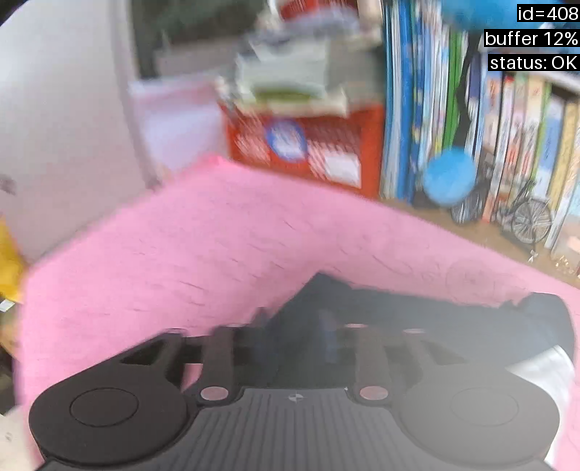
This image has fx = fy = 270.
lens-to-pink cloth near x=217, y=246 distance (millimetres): 323
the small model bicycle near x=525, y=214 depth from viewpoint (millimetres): 286
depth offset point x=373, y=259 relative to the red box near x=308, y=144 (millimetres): -183
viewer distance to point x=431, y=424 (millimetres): 42
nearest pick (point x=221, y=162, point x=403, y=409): point x=403, y=409
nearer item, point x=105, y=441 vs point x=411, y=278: point x=105, y=441
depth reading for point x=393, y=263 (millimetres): 274
